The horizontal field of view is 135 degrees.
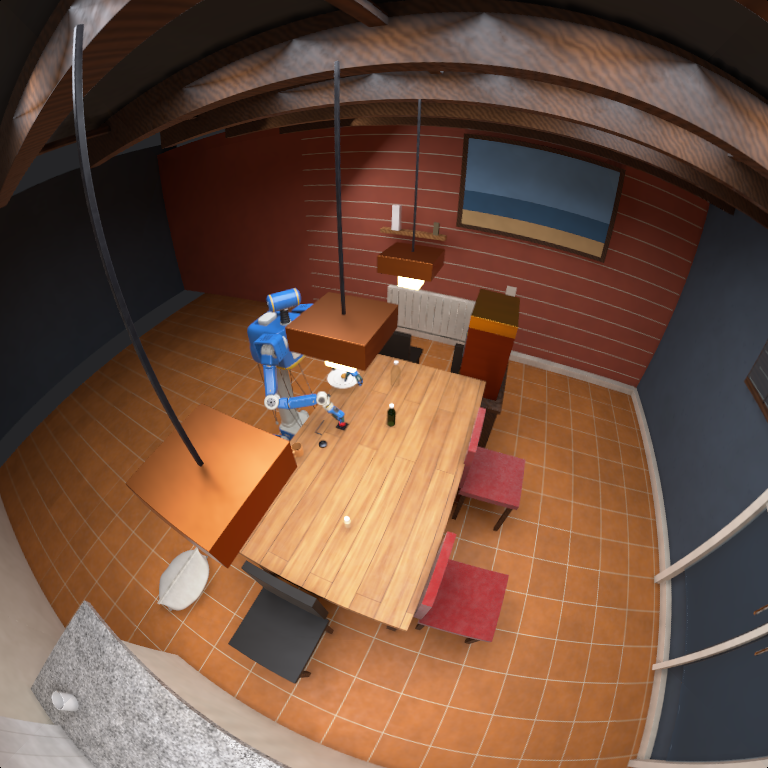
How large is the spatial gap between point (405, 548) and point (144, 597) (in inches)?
86.21

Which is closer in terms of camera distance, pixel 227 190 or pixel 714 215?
pixel 714 215

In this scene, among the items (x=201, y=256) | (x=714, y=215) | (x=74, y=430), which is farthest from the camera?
(x=201, y=256)

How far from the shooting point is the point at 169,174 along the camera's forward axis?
166.94 inches

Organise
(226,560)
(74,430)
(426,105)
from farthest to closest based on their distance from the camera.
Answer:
(74,430) → (426,105) → (226,560)

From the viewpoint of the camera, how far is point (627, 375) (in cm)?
358.3

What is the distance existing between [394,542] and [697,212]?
4.345 metres

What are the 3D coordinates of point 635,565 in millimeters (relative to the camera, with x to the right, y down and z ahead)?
(2192, 1582, 1940)

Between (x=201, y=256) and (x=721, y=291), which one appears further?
(x=201, y=256)

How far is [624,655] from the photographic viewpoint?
1373mm

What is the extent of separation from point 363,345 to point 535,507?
2.381 metres

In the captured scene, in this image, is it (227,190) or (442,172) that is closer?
(442,172)

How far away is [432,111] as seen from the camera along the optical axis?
1678 mm

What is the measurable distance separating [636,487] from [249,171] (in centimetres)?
633.5

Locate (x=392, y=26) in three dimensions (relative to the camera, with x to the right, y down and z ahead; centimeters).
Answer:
(2.4, -100.6, 52.1)

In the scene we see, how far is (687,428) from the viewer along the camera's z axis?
87.43 inches

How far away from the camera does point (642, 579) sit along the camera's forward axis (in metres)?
1.826

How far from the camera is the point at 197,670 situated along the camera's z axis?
4.529ft

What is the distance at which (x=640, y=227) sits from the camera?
8.203ft

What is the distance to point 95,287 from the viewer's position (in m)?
3.951

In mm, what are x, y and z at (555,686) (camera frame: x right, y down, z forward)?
(1182, 2085, 1333)

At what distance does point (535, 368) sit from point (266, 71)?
4181 millimetres

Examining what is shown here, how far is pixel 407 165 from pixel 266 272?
2876 millimetres
